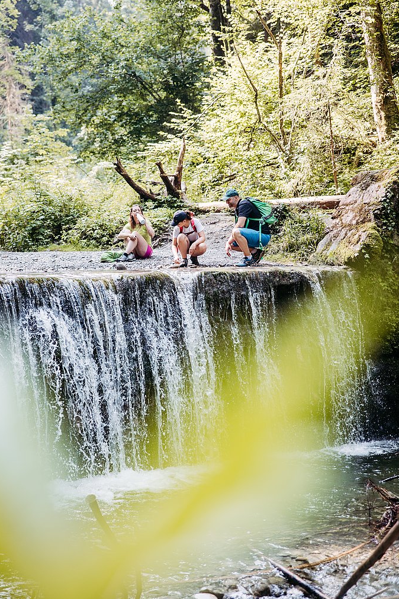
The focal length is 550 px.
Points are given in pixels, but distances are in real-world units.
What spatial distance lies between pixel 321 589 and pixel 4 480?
3.54 metres

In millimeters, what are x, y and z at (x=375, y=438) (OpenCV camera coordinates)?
(2565, 2023, 8163)

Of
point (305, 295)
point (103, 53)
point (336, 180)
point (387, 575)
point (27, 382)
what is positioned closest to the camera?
point (387, 575)

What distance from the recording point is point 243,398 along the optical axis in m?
7.68

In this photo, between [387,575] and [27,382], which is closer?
[387,575]

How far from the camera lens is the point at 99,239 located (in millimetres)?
12693

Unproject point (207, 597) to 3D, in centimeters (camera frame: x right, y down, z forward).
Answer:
(5, 197, 371)

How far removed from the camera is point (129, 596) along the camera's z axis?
3.78 meters

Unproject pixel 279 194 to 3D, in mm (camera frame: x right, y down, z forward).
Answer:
(1866, -2458, 12960)

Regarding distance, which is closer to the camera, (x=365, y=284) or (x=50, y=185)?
(x=365, y=284)

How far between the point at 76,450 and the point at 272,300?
332 centimetres

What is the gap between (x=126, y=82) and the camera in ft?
68.8

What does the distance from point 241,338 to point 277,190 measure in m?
6.14

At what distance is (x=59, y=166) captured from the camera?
16952 mm

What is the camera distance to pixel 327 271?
8.21 metres

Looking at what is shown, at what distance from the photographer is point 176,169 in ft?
48.1

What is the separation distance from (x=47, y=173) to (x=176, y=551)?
530 inches

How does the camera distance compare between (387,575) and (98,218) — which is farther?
(98,218)

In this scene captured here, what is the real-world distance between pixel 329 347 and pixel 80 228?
7054 mm

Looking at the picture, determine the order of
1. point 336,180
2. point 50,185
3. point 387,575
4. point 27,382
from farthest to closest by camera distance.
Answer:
point 50,185 → point 336,180 → point 27,382 → point 387,575

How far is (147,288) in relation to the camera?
7.01m

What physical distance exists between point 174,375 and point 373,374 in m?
3.22

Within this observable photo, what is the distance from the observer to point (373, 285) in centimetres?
852
